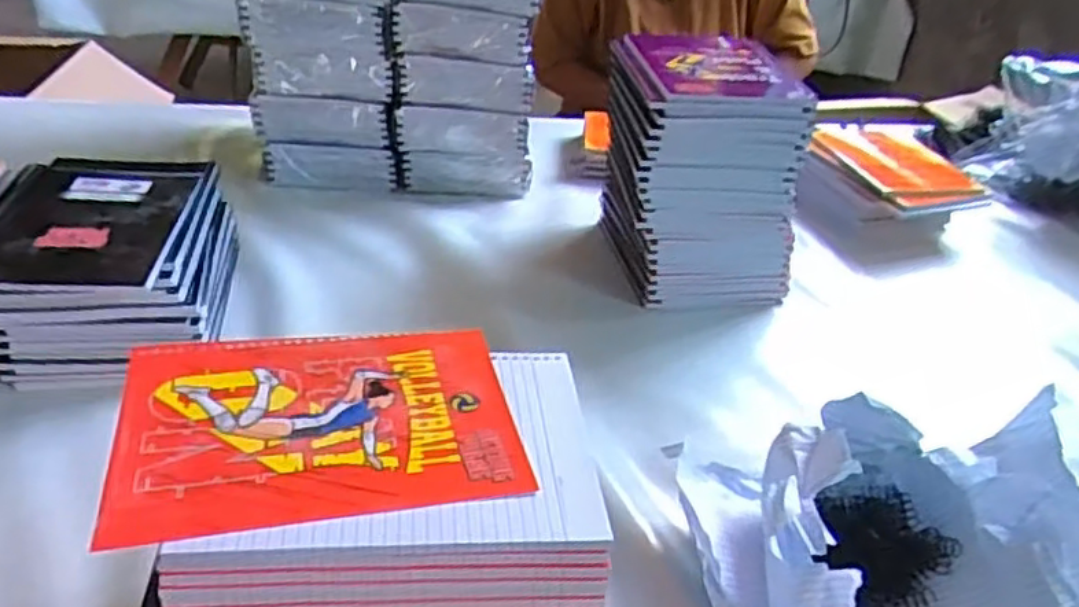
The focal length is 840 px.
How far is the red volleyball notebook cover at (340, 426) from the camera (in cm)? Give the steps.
Edge pixels: (89, 544), (538, 485)
Actual size: about 23.6 cm
Apparent size = sqrt((538 - 89)^2 + (544 - 485)^2) = 453 px
Depth = focal length * actual size / apparent size = 840 * 23.6 / 453 = 43.8 cm
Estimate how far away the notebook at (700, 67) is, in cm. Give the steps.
Edge pixels: (611, 74), (804, 84)
Actual size: about 20.4 cm
Apparent size = sqrt((804 - 611)^2 + (84 - 74)^2) = 193 px
Depth = focal length * actual size / apparent size = 840 * 20.4 / 193 = 88.8 cm
